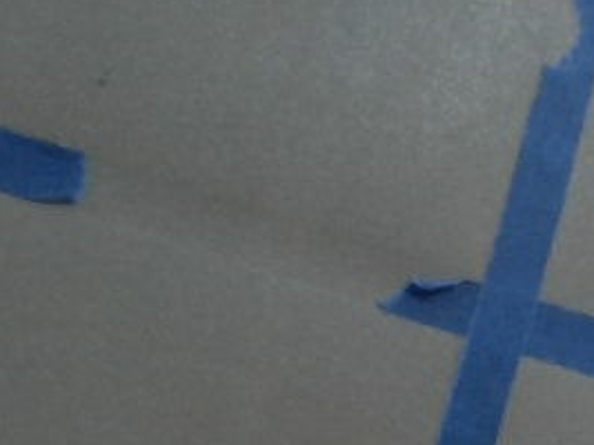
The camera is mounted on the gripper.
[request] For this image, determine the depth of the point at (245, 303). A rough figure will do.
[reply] Approx. 7 in.
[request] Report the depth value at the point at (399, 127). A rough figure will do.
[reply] Approx. 7 in.
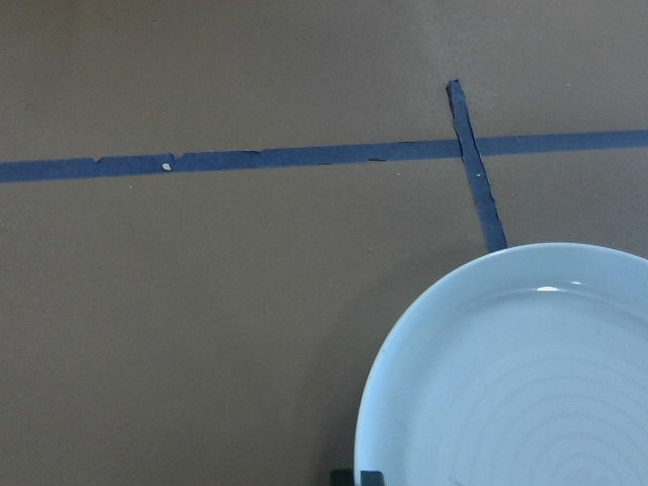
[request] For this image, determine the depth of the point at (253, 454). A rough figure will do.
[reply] Approx. 7 in.
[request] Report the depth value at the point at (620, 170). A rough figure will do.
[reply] Approx. 9 in.
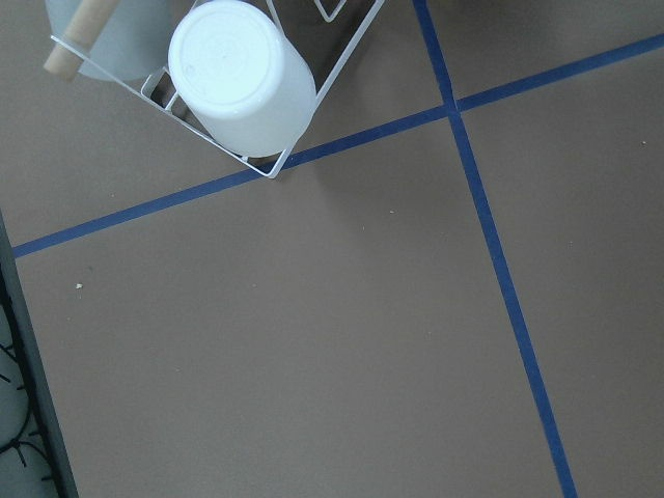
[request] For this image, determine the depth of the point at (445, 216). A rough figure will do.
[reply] Approx. 15 in.
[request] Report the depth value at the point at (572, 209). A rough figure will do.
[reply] Approx. 14 in.
